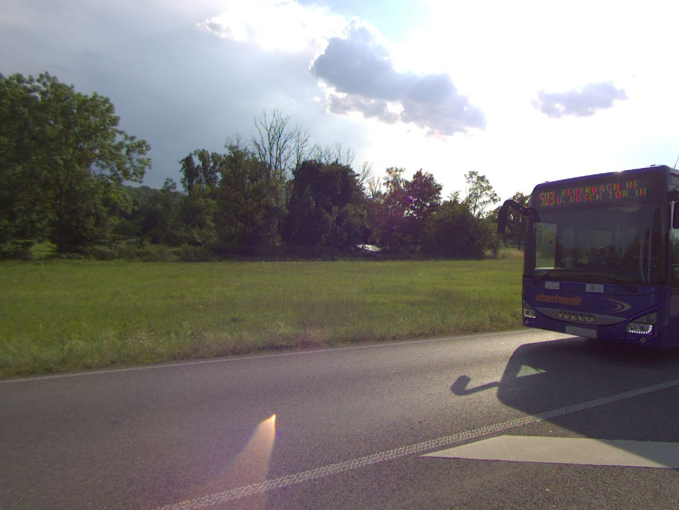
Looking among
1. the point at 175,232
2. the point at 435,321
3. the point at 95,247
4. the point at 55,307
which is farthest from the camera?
the point at 175,232

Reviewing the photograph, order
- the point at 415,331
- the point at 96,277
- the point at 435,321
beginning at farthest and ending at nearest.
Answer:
the point at 96,277, the point at 435,321, the point at 415,331

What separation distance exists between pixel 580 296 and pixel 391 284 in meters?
14.9

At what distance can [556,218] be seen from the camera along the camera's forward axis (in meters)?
8.45

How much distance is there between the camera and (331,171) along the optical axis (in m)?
54.8

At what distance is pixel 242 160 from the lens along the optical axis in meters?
54.7

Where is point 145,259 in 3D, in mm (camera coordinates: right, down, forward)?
(-15623, 324, 36270)

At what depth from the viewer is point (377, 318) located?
34.5ft

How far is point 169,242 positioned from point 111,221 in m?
6.53

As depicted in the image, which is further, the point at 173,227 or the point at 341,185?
the point at 341,185

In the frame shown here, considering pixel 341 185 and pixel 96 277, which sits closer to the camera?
pixel 96 277

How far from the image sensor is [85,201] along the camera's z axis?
37.7 metres

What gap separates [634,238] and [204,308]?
1081cm

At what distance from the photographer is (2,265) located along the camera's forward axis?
26.6 m

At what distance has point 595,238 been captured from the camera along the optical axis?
368 inches

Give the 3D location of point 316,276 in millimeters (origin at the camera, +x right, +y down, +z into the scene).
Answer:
(-1307, 1232, 25787)

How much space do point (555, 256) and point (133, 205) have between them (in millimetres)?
36474

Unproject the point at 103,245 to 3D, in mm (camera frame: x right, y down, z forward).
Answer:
(-18725, -755, 35990)

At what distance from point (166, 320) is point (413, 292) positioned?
33.6 ft

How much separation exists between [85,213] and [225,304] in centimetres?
2964

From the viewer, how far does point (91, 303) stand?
11.9 metres

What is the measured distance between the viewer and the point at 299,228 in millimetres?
49728
